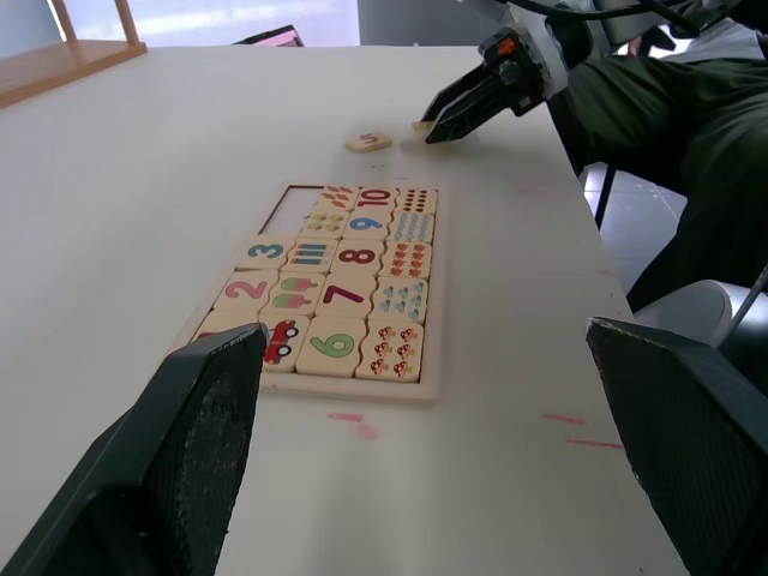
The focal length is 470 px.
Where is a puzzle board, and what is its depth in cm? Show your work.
Position in the image: (340, 273)
Edges: (218, 282), (444, 296)
Span in pixels = √((444 - 218)² + (296 - 282)²) = 226 px
Actual span ≈ 12.6 cm
Depth = focal length · actual span / span in pixels = 470 · 12.6 / 226 = 26.2 cm
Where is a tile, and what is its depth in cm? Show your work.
Position in the image: (329, 353)
Edges: (305, 344), (358, 348)
Span in pixels = √((358 - 305)² + (348 - 344)²) = 53 px
Actual span ≈ 2.5 cm
Depth = focal length · actual span / span in pixels = 470 · 2.5 / 53 = 22.2 cm
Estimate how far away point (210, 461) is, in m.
0.070
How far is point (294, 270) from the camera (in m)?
0.271
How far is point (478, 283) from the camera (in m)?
0.262
